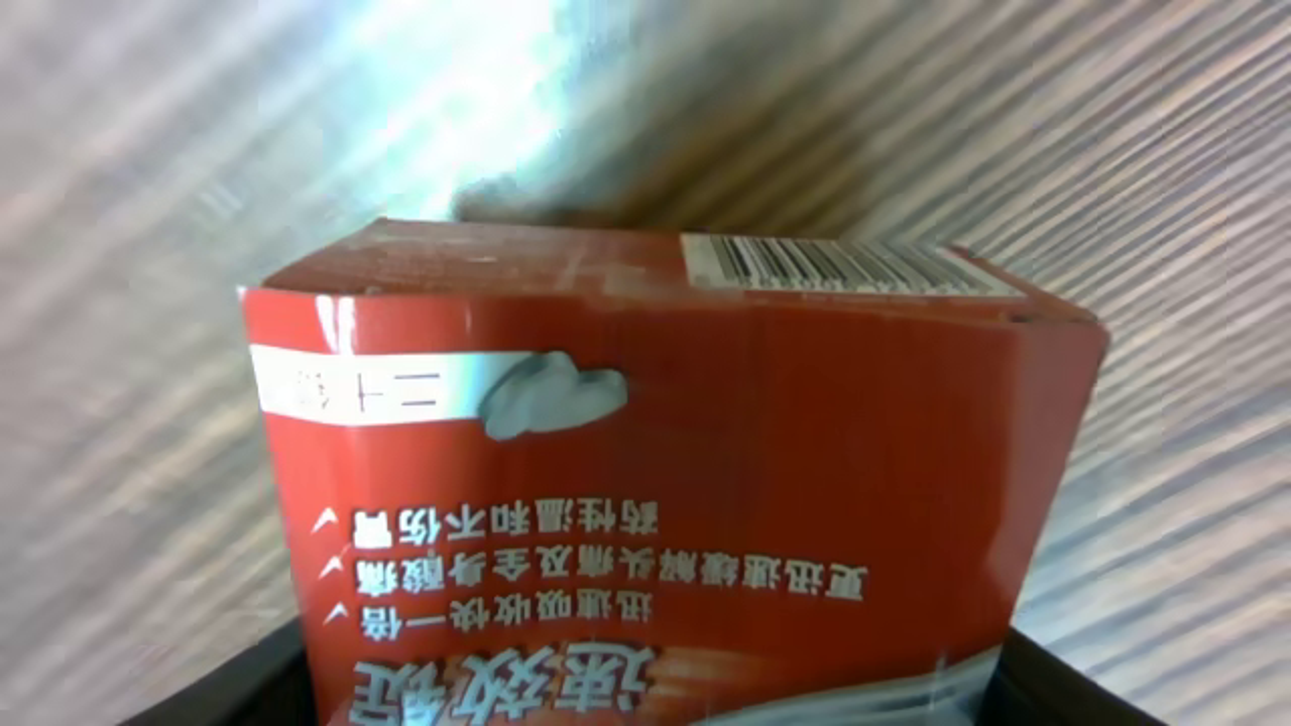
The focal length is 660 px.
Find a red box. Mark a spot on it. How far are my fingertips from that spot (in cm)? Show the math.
Where the fingertips would meet: at (638, 600), depth ≈ 9.5 cm
Red box: at (670, 456), depth ≈ 5.4 cm
Ahead = object depth - fingertip depth = 5.4 - 9.5 = -4.1 cm
Right of the fingertips ≈ 0.3 cm
Down from the fingertips ≈ -2.7 cm
Distance = sqrt(ahead^2 + right^2 + down^2) = sqrt((-4.1)^2 + 0.3^2 + (-2.7)^2) = 4.9 cm
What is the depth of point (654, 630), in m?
0.059
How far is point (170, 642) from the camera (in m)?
0.123
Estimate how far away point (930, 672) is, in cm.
6.2
